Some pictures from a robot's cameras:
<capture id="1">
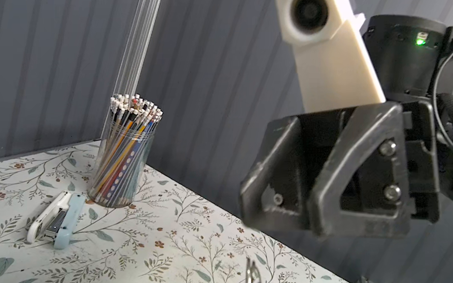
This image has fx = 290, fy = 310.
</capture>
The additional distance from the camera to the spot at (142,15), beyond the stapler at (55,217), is 10.6 inches.
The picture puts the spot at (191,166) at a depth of 30.3 inches.
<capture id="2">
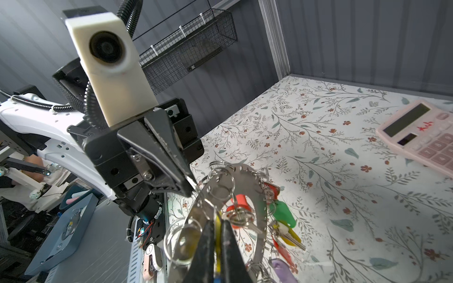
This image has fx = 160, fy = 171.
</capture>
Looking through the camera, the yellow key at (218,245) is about 3.0 inches away.
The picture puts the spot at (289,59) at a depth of 29.8 inches.
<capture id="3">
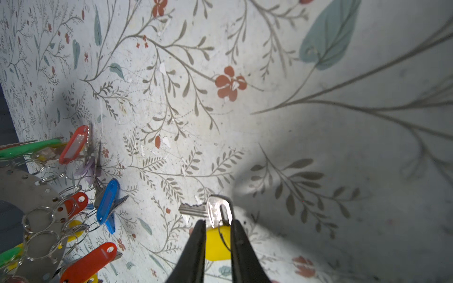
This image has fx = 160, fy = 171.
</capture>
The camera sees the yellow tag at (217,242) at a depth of 4.5 inches.
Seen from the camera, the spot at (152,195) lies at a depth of 6.1 inches.
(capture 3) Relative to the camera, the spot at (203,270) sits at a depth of 2.7 inches.
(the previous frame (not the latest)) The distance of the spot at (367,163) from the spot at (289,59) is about 23.0 inches.
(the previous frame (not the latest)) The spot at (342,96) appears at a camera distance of 19.6 inches.
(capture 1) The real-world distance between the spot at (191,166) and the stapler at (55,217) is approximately 14.1 inches.
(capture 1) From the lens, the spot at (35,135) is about 25.1 inches away.
